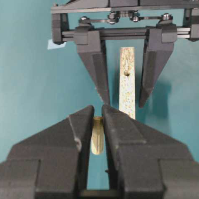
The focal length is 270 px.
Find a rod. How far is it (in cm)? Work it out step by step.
Location: (97, 141)
Opposite edges: (97, 116), (97, 154)
Span in the image = 154 - 116 = 38 px
Actual span ≈ 2.1 cm
Depth = focal length * actual span / span in the image = 270 * 2.1 / 38 = 14.9 cm
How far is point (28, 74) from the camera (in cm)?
35.3
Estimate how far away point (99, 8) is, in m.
0.239
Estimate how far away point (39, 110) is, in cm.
32.3
